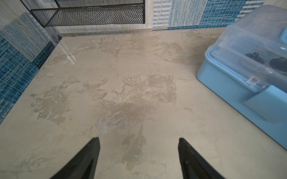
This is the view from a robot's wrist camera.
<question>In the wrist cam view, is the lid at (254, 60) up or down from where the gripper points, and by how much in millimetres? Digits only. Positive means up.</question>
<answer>50</answer>
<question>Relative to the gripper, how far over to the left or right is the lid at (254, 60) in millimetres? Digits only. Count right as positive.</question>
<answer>187</answer>
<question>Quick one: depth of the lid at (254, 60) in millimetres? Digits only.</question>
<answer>159</answer>
